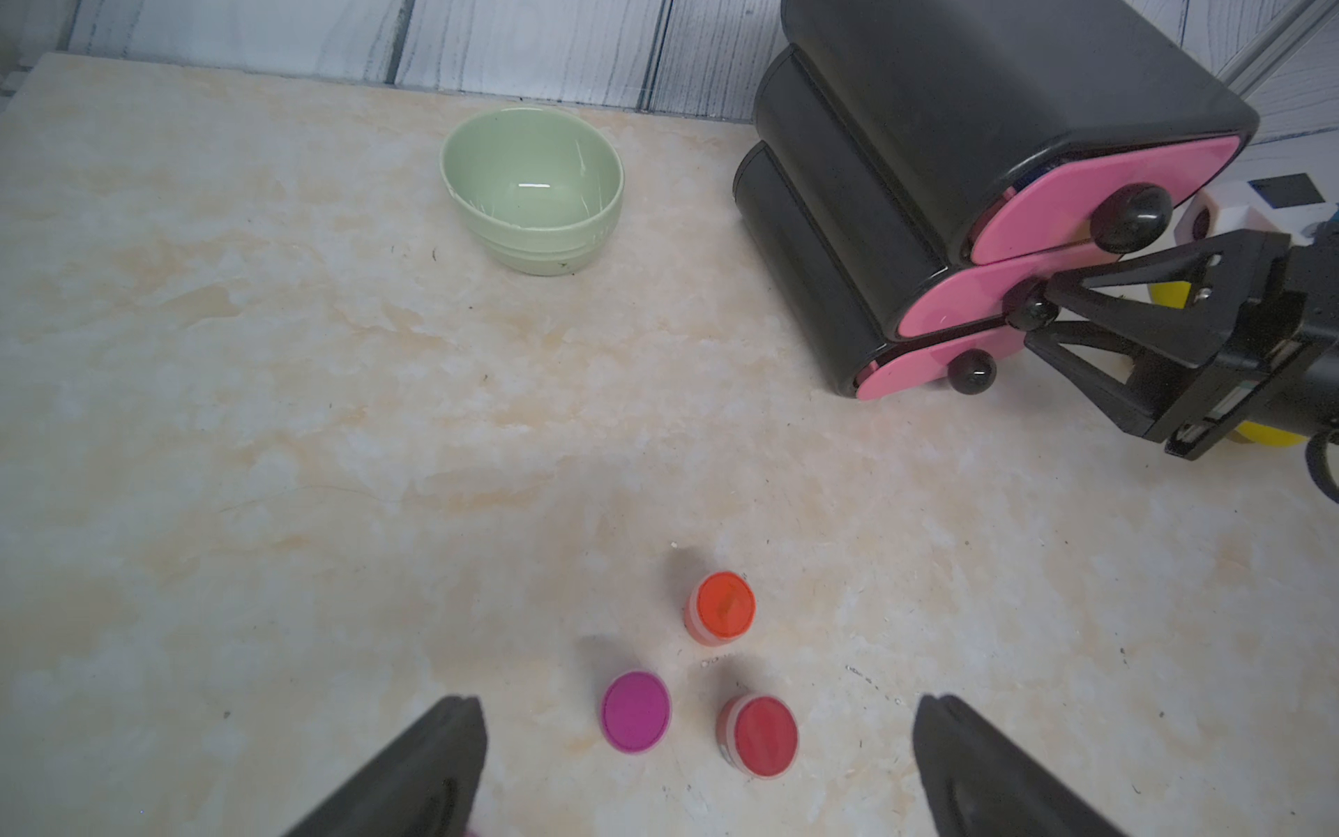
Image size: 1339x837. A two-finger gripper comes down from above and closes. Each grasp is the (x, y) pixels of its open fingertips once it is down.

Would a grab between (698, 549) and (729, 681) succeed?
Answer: Yes

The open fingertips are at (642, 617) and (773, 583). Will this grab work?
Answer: Yes

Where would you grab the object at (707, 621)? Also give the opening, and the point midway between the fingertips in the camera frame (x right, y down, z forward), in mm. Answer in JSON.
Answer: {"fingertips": [[690, 563], [738, 662]], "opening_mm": 53, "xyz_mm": [17, 87, 253]}

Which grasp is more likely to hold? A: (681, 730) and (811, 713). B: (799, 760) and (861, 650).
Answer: A

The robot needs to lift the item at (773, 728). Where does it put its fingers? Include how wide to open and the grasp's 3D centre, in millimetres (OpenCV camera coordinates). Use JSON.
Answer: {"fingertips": [[739, 800], [758, 670]], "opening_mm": 54, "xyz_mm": [33, 135, 232]}

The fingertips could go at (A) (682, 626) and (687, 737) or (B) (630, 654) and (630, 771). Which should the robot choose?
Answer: B

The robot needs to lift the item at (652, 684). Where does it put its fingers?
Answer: [[603, 771], [658, 651]]

